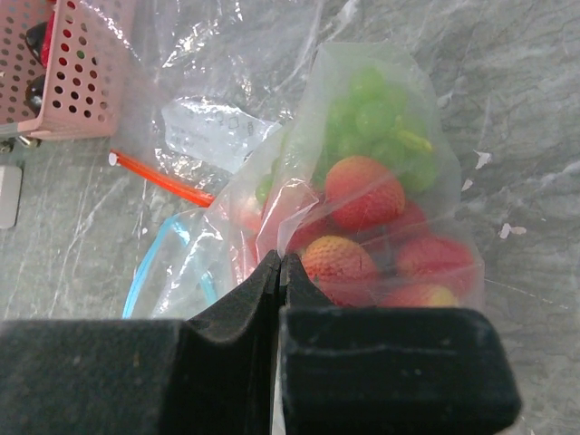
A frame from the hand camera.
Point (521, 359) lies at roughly 178 millimeters from the camera.
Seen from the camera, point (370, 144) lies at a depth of 192 millimeters.
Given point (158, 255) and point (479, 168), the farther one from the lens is point (158, 255).
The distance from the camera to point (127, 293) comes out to 381 millimeters.
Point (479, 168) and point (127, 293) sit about 356 millimeters from each other.
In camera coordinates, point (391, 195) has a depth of 187 millimeters.
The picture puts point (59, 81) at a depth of 361 millimeters.
